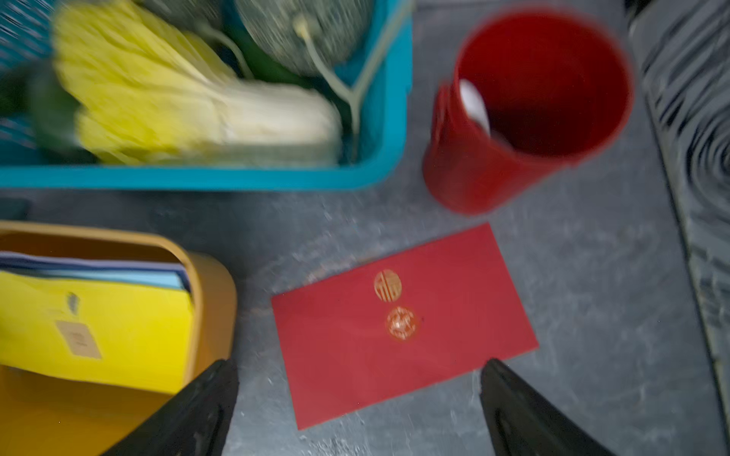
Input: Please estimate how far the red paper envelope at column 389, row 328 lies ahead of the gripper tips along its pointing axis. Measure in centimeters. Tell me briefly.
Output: 11.0 centimetres or so.
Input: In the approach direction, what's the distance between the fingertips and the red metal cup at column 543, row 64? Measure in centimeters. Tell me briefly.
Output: 14.5 centimetres forward.
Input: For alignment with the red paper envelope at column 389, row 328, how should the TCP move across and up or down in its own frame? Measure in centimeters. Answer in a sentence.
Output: Go 2.6 centimetres right and 9.6 centimetres down.
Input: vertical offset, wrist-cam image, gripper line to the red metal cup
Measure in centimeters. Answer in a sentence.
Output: Nudge it 10.3 centimetres up.
